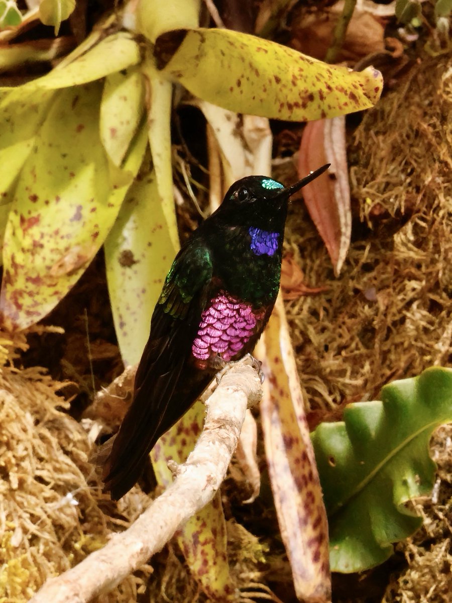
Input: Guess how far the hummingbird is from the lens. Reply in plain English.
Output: The z-distance from the camera to the hummingbird is 29.2 cm.
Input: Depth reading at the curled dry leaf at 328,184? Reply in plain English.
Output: From where the picture was taken, the curled dry leaf at 328,184 is about 37.2 cm away.
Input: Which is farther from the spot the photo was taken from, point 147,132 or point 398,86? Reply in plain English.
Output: Between point 147,132 and point 398,86, the one lying at greater depth is point 398,86.
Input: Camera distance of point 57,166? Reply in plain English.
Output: Measured from the camera, point 57,166 is 32.1 cm away.
